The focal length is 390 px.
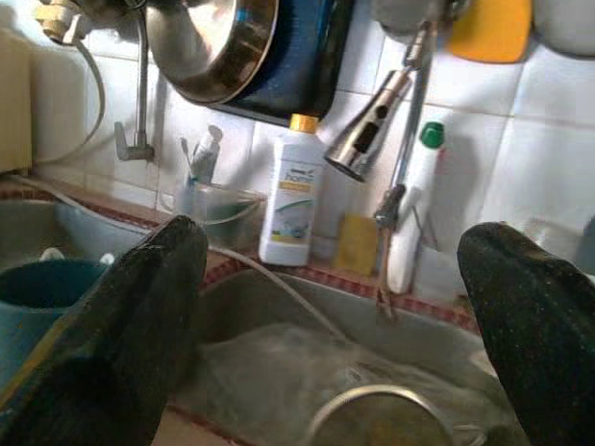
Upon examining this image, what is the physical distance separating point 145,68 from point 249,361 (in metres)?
0.523

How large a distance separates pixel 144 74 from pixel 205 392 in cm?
53.4

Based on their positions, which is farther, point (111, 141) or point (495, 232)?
point (111, 141)

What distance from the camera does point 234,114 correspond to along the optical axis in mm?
660

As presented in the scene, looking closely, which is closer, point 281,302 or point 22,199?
point 281,302

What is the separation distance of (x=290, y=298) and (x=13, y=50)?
0.697 meters

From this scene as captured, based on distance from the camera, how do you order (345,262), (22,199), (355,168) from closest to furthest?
(355,168) → (345,262) → (22,199)

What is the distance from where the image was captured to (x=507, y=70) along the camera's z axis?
0.513 metres

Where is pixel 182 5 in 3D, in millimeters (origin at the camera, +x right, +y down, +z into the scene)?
(-172, -325, 573)

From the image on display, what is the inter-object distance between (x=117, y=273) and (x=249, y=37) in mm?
540

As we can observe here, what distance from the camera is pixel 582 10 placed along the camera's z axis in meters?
0.446

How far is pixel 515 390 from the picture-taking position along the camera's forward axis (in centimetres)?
7.7

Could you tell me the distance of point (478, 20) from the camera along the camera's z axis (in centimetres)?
49.0

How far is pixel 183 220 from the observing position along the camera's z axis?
9.5 cm

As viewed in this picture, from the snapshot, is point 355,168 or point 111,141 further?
point 111,141

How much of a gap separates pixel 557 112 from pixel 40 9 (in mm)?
692

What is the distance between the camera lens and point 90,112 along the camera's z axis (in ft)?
2.529

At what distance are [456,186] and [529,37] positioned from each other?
0.209 m

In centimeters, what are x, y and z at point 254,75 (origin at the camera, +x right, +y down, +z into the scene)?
(-6.4, -21.8, 57.0)

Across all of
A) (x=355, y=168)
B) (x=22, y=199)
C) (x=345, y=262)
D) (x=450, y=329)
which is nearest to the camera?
(x=355, y=168)

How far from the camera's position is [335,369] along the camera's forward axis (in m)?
0.510

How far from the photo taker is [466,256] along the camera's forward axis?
0.320 ft

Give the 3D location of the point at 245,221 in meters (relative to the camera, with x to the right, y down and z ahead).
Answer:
(-0.078, -0.003, 0.586)
